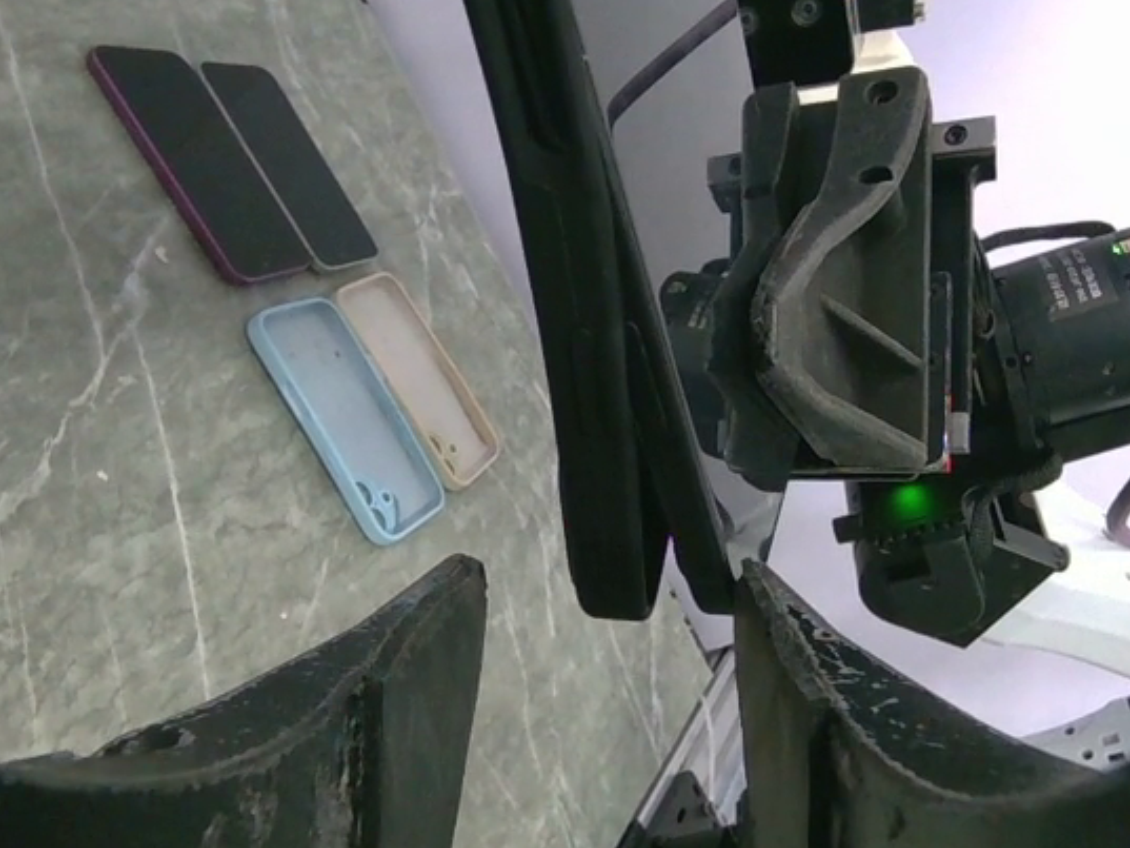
The distance from the camera to the phone at (154,91) is 0.514 meters.
End to end, the pale blue case spans about 0.155 meters.
In real life, the phone at (154,91) is about 0.149 meters long.
